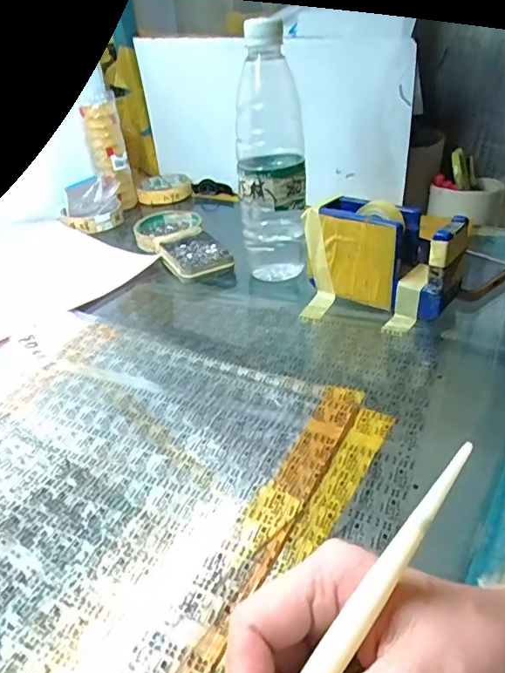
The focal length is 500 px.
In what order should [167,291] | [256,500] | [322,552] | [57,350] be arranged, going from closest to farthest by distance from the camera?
[322,552], [256,500], [57,350], [167,291]

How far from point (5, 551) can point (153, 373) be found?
0.513 ft

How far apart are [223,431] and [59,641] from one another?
0.470ft

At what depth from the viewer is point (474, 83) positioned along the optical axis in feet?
2.058

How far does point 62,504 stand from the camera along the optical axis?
29.0 centimetres

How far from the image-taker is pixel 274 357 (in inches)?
15.52

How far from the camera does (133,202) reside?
0.772 m

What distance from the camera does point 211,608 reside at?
23.4cm

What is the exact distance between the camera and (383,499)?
10.98 inches

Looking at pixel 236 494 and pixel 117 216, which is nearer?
pixel 236 494

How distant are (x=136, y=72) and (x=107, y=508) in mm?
697

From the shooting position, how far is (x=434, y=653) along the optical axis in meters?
0.155

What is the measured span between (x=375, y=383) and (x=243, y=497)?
0.131m

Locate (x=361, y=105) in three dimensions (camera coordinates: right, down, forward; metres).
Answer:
(0.127, -0.270, 0.580)

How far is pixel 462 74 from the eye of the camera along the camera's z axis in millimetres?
633

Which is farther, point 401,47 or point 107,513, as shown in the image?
point 401,47

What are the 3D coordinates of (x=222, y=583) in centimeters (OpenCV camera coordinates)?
(-1.4, 12.0, 24.2)

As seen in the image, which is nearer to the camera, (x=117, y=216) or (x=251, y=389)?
(x=251, y=389)

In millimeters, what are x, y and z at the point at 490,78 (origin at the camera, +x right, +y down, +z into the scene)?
(276, -300, 576)

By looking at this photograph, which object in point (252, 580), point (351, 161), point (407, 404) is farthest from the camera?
point (351, 161)

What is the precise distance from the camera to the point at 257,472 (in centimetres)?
29.5

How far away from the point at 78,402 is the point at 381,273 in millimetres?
271

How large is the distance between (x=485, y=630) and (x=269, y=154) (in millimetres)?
431
